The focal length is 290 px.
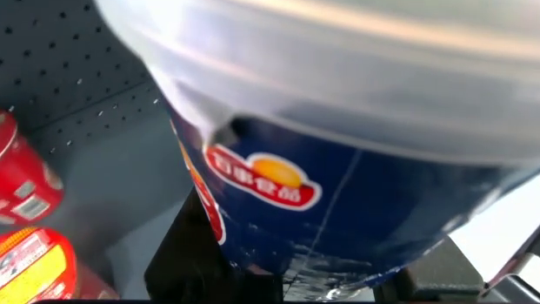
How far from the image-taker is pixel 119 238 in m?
0.311

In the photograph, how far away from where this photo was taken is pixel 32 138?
0.348 meters

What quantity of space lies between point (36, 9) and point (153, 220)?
245 mm

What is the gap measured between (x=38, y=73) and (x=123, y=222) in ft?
0.622

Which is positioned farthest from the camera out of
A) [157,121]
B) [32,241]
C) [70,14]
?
[157,121]

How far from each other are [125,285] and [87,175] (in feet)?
0.521

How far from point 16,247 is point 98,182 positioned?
0.170 meters

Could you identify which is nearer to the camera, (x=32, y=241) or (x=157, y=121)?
(x=32, y=241)

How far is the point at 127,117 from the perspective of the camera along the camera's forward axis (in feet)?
1.352

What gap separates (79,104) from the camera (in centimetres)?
36.3

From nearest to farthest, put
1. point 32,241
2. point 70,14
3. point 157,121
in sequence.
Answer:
point 32,241
point 70,14
point 157,121

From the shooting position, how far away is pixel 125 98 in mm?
396

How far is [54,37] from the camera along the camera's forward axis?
30.7 centimetres

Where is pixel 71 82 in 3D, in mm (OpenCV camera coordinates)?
(-239, -84, 343)

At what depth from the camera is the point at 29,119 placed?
0.336 metres

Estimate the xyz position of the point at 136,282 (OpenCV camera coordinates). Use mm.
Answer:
(-133, 130, 282)

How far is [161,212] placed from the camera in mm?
330

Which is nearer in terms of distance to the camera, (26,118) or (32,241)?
(32,241)

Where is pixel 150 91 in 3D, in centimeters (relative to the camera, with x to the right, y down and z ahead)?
(-17.4, -8.8, 41.4)

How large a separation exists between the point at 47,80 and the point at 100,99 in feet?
0.199

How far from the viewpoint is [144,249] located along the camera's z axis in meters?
0.303

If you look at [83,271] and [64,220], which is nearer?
[83,271]

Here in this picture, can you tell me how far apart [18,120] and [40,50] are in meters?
0.087
